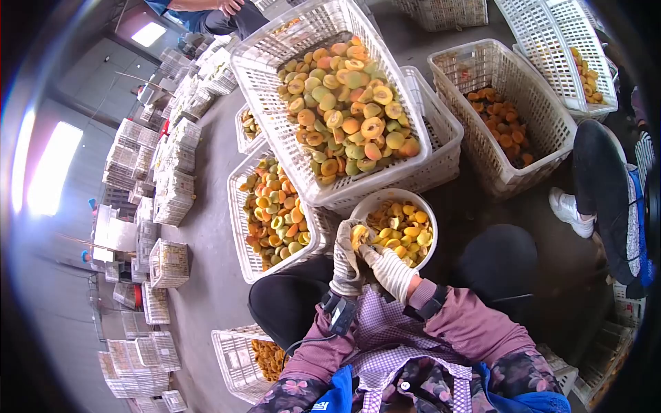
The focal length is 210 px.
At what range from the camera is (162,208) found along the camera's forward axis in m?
1.56

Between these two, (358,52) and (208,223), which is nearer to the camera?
(358,52)

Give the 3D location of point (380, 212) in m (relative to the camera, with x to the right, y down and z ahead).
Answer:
(0.128, 0.002, 0.651)

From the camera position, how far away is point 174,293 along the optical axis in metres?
1.59

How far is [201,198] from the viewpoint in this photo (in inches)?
61.35

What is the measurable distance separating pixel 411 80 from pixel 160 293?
2.84m

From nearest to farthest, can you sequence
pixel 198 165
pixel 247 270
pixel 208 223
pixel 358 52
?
pixel 358 52 → pixel 247 270 → pixel 208 223 → pixel 198 165

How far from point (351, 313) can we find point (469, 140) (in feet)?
2.17

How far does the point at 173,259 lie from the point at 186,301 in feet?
1.35

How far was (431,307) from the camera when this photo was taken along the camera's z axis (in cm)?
28.5

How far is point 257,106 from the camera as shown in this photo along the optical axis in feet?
1.56

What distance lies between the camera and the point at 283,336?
39.2 centimetres

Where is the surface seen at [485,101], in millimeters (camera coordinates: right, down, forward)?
(630, -474, 659)

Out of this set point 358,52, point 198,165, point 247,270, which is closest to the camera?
point 358,52

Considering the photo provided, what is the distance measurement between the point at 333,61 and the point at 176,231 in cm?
218.0

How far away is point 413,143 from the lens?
0.51m

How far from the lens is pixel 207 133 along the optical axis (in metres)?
1.90

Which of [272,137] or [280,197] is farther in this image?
[280,197]

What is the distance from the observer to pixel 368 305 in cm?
47.3

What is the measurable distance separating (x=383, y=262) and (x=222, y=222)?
1.30 m

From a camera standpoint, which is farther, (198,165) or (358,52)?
(198,165)

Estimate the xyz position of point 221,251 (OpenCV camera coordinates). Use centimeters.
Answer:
(-78.5, 26.9, 123.6)

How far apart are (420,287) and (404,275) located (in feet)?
0.11
